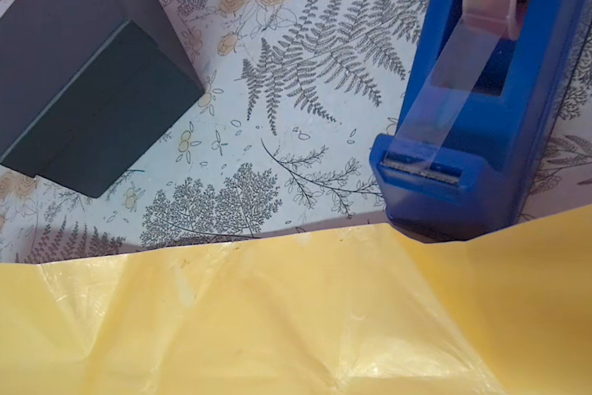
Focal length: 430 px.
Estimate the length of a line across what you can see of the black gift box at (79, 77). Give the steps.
Real size ≈ 14.6 cm
Edges: (9, 7), (149, 147)
Size in pixels = √((149 − 9)² + (147 − 7)²) = 198 px
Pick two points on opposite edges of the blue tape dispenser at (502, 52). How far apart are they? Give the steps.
Real size ≈ 6.5 cm
Edges: (424, 24), (569, 77)
Size in pixels = √((569 − 424)² + (77 − 24)²) = 154 px
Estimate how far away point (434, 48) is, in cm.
18.0
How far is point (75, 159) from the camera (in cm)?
31.2
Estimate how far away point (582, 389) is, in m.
0.173
